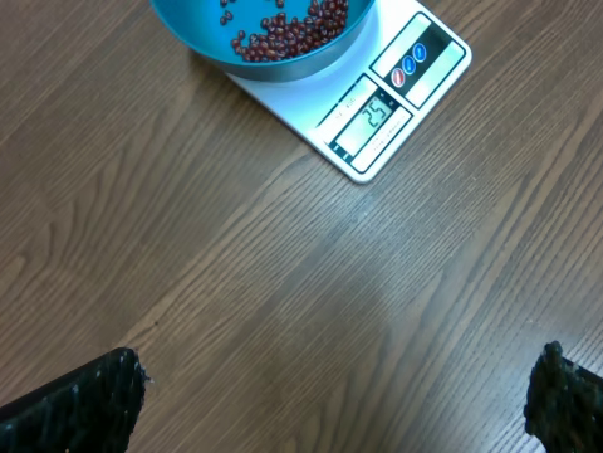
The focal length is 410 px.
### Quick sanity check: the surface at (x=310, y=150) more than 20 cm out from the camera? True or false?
True.

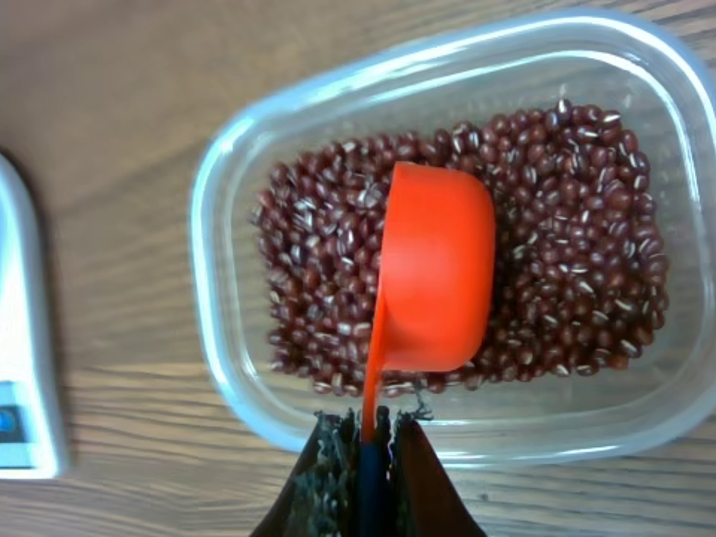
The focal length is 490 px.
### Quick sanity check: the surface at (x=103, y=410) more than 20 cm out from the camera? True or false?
True.

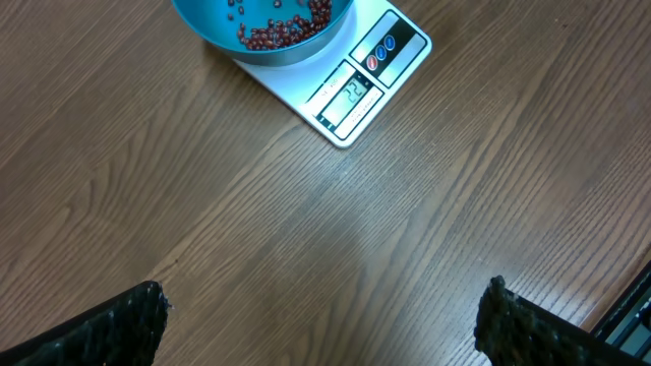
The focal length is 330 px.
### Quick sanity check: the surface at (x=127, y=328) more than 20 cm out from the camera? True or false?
False.

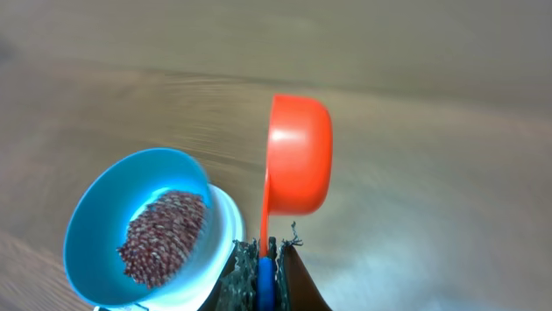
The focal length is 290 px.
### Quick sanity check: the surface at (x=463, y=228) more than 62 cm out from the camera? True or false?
False.

